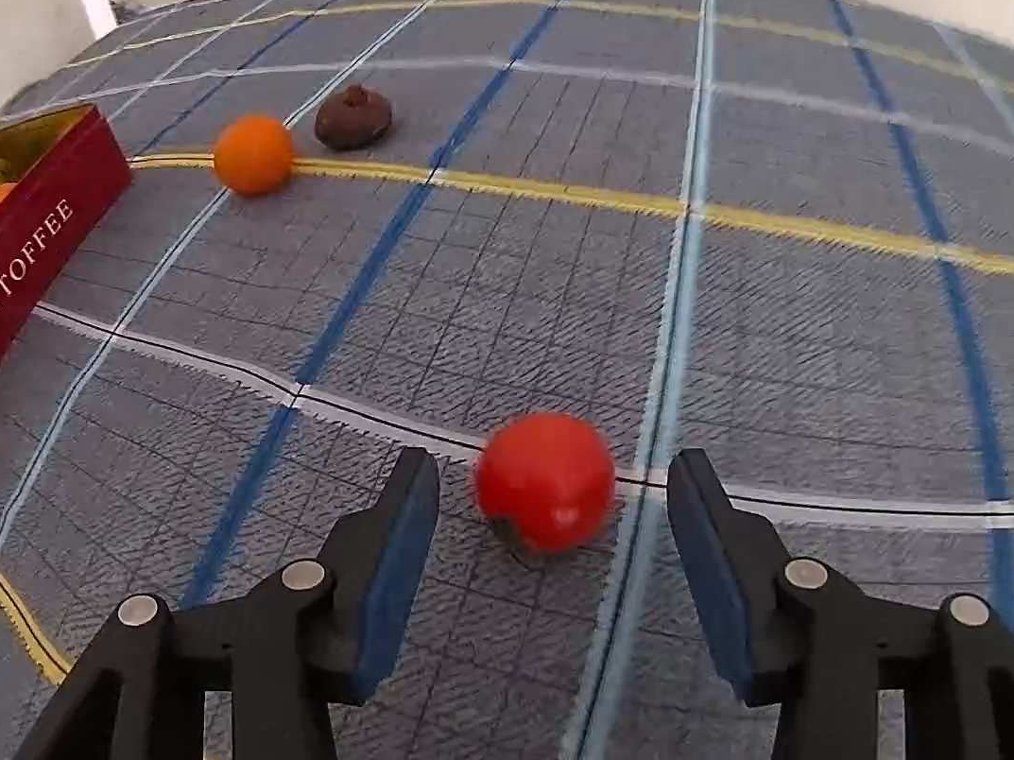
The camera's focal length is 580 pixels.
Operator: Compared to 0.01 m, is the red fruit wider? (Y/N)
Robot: Y.
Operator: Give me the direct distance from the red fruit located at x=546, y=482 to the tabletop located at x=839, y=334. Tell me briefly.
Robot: Around 0.115 m, point to point.
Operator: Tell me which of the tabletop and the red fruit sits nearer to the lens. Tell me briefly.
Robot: The red fruit is nearer the lens.
